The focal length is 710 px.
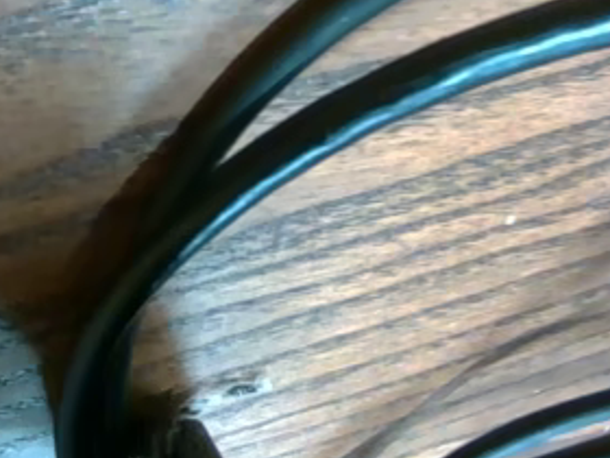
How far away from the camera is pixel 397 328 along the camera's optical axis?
104mm

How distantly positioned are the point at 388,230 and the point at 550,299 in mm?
40

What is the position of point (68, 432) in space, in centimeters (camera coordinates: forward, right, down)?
(8.2, -2.8, 2.5)

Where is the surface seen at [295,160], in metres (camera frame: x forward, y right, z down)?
(0.070, -0.001, -0.007)

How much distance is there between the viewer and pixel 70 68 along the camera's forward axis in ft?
0.19

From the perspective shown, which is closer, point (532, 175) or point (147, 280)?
point (147, 280)

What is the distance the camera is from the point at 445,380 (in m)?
0.12

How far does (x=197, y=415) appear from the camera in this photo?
96mm

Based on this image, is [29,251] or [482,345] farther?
[482,345]

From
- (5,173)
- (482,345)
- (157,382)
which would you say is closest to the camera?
(5,173)

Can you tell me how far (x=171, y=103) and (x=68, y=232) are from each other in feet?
0.05

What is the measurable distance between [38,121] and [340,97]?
29 mm

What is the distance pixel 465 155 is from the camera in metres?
0.09

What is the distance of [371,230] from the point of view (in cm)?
8.8

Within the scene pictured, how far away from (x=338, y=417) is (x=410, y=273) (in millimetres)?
29

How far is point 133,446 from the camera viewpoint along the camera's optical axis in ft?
0.28

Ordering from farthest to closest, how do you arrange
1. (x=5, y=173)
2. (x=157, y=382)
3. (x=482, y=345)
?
1. (x=482, y=345)
2. (x=157, y=382)
3. (x=5, y=173)

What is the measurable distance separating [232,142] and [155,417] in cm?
4.3

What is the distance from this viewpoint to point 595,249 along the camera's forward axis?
0.371 ft

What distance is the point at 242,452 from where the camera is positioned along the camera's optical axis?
0.354ft

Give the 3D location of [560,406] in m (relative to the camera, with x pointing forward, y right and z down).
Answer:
(0.136, 0.044, 0.031)

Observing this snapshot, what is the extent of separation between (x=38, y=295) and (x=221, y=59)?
31 millimetres

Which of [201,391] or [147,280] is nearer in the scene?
[147,280]
